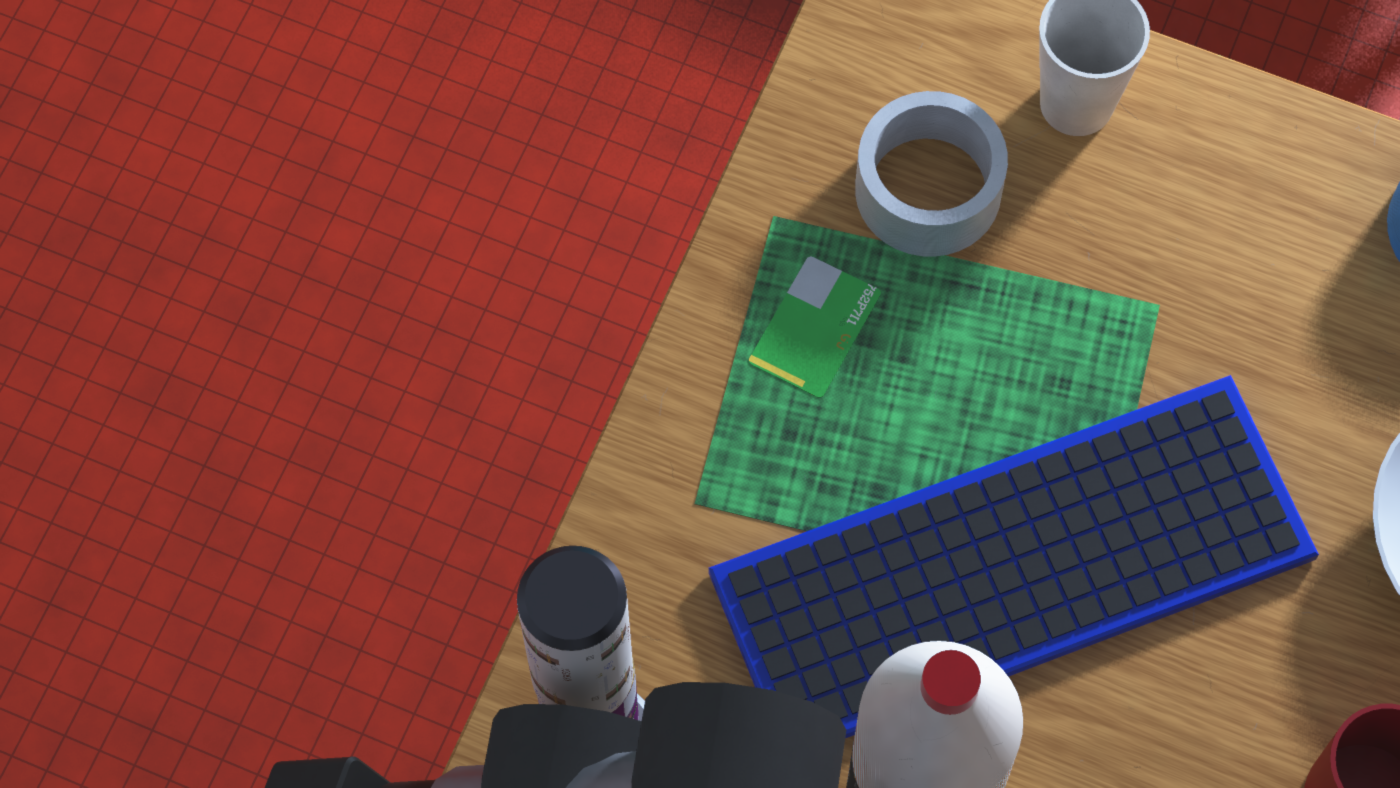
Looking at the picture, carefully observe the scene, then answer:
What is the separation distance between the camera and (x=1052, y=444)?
189.6 cm

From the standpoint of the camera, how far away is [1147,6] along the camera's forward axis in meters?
2.72

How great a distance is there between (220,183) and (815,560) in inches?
38.61

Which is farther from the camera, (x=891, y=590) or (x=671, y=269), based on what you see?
(x=671, y=269)

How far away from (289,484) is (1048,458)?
0.87m

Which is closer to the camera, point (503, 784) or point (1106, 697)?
point (503, 784)

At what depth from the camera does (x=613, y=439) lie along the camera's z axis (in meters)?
1.91

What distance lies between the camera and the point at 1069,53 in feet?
6.51

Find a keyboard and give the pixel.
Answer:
(1023,552)

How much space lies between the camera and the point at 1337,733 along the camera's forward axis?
5.747 feet

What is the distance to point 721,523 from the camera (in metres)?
1.89

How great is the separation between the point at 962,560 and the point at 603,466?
0.24 meters

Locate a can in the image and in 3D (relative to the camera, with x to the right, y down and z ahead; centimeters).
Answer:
(576,629), at (-5.9, 11.3, 143.4)

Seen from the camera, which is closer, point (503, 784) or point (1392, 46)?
point (503, 784)

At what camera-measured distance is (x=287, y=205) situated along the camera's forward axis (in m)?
2.65

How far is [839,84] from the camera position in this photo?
6.587ft

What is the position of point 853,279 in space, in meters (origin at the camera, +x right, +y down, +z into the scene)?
(0.100, -0.075, 1.952)

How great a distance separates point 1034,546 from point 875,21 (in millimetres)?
392

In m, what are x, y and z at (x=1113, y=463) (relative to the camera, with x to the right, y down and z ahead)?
(0.260, 0.044, 1.887)
